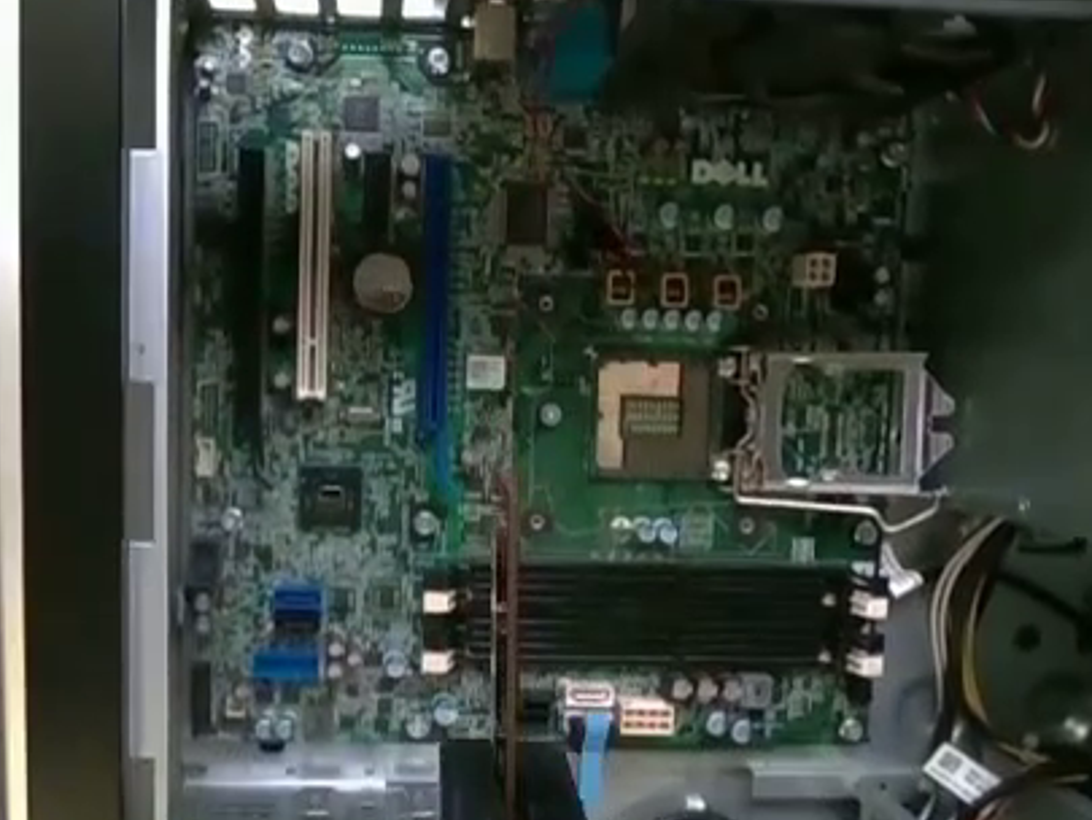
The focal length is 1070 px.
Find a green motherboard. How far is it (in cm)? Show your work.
Location: (483, 311)
Edges: (530, 720), (554, 106)
Apparent size = √((554 − 530)² + (720 − 106)²) = 614 px
Real size ≈ 20.9 cm
Depth = focal length × real size / apparent size = 1070 × 20.9 / 614 = 36.4 cm
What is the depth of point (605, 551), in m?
0.375
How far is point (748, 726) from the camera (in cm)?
37.8
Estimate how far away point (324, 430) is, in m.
0.366
